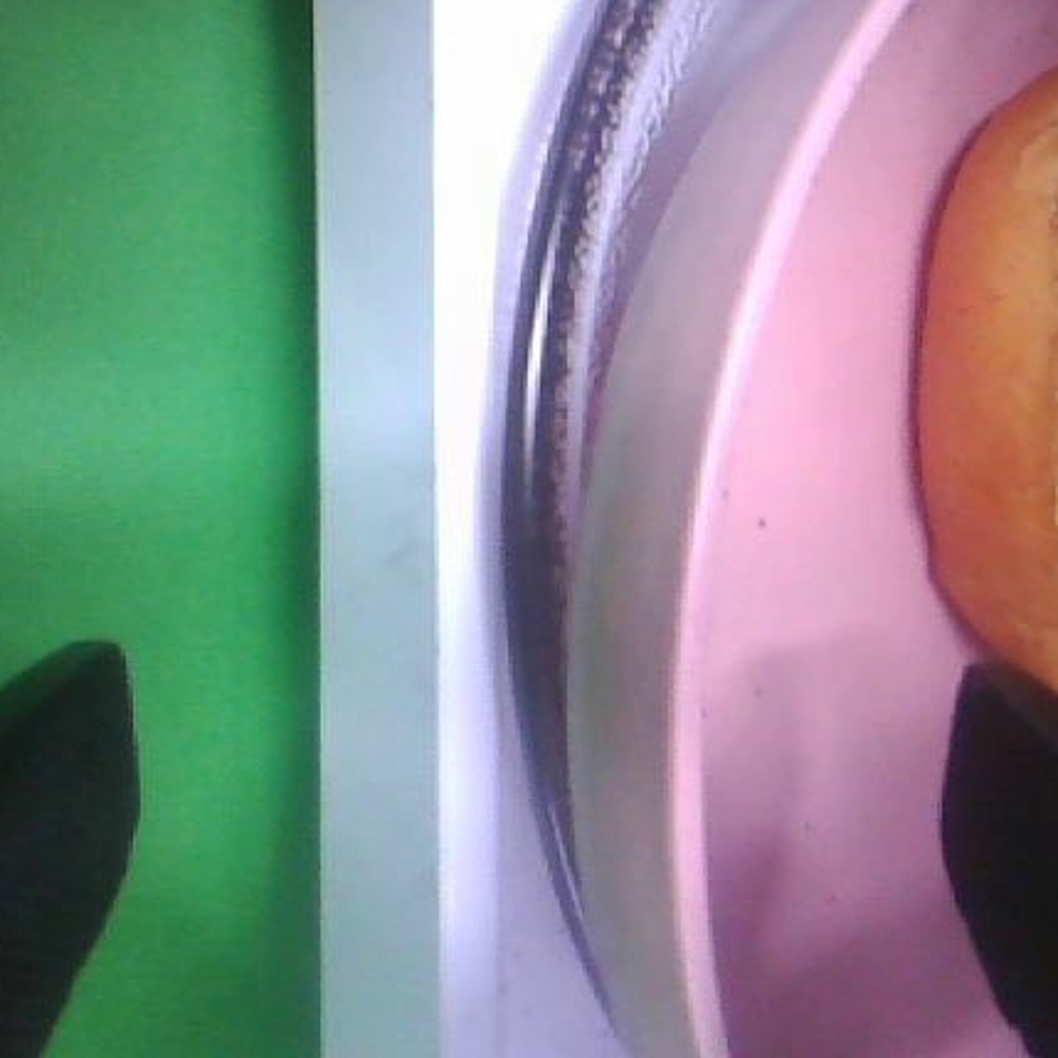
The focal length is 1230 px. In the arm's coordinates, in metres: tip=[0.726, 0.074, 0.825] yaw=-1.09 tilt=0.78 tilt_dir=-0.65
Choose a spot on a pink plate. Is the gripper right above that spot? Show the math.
Pink plate: at (770, 652)
Spot straight below the gripper: (557, 741)
Error right in the image ≈ 0.043 m
Error up in the image ≈ 0.001 m
Image right, in the arm's axes = (cos(yaw), sin(yaw)) = (cos(-1.09), sin(-1.09)) = (0.462, -0.887)
Image up, in the arm's axes = (-sin(yaw), cos(yaw)) = (0.887, 0.462)
Move = error right * image right + error up * image up = 0.043 * (0.462, -0.887) + 0.001 * (0.887, 0.462) = (0.021, -0.038) m
Target = tip + move = (0.726, 0.074) + (0.021, -0.038) = (0.747, 0.036) m
Length of the move = sqrt(0.021^2 + (-0.038)^2) = 0.043 m
Lined up (within 0.02 m)? 0.043 >= 0.02, so no
